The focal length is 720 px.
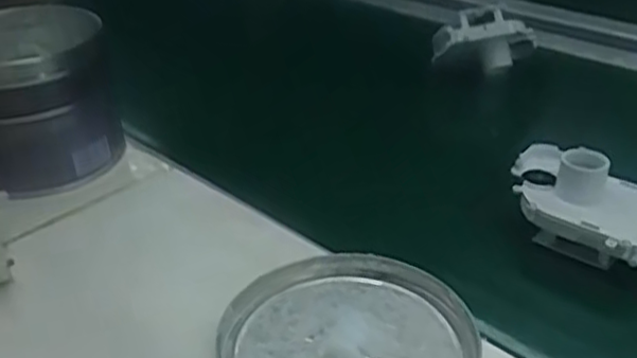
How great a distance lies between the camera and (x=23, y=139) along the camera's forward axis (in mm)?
535

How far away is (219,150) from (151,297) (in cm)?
55.5

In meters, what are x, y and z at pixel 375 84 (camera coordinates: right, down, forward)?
(0.078, -0.131, 1.004)

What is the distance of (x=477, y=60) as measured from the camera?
685 mm

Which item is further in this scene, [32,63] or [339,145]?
[339,145]

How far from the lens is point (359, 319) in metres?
0.396

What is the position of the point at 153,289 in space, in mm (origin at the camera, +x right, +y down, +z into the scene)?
(-94, 63, 407)

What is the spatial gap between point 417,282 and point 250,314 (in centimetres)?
9.6

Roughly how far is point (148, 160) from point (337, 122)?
1.762 ft

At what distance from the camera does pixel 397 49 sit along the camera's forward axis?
992mm

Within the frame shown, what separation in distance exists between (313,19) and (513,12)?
239 mm

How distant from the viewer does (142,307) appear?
396mm

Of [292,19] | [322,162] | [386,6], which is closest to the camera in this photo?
[292,19]

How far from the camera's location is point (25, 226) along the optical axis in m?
0.479

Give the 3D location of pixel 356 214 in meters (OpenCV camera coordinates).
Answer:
(0.059, 0.055, 1.133)

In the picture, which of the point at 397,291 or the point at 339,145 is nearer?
the point at 397,291

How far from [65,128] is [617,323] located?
1.682 ft

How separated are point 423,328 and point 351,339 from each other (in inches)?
1.61

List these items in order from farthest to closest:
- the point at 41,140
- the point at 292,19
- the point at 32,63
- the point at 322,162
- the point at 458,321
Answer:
the point at 322,162
the point at 292,19
the point at 41,140
the point at 32,63
the point at 458,321

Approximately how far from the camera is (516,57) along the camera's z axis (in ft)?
2.296

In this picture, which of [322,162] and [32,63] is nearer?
[32,63]

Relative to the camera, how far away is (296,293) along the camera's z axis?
0.416 metres

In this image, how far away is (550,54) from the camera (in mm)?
721
